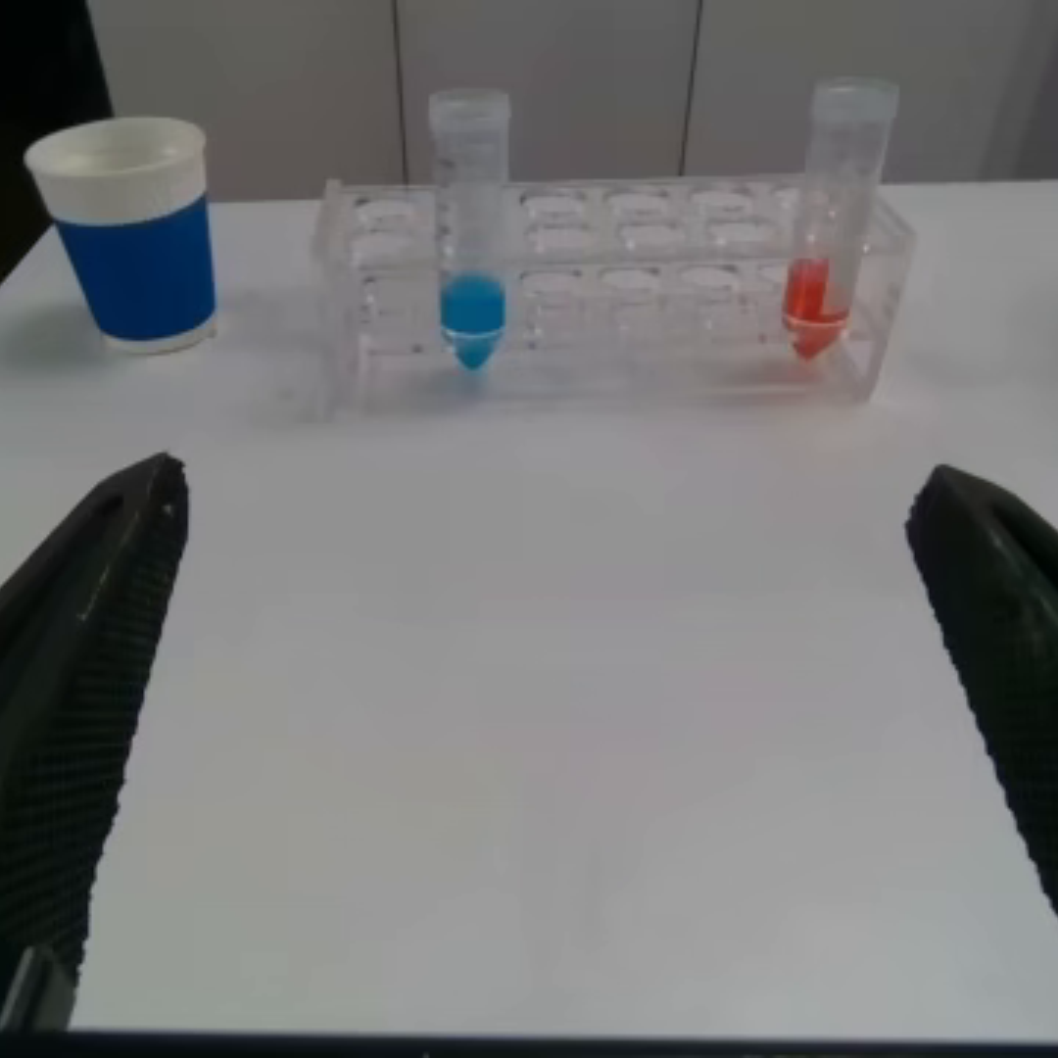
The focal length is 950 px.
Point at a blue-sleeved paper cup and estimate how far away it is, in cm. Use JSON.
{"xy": [139, 268], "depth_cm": 43.0}
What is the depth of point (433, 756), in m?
0.278
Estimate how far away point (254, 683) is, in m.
0.302
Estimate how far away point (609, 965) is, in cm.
22.9
